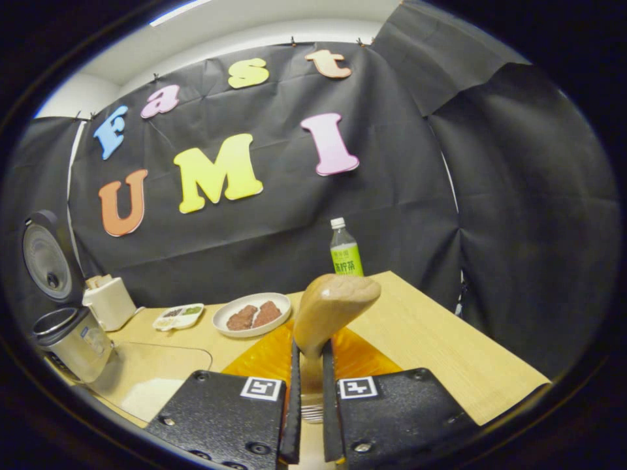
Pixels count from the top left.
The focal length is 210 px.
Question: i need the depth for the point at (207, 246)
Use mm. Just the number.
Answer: 756

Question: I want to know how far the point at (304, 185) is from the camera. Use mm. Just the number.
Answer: 779

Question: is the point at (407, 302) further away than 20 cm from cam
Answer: Yes.

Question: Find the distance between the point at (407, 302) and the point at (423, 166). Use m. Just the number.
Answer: 0.639

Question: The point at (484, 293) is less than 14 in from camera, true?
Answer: No.

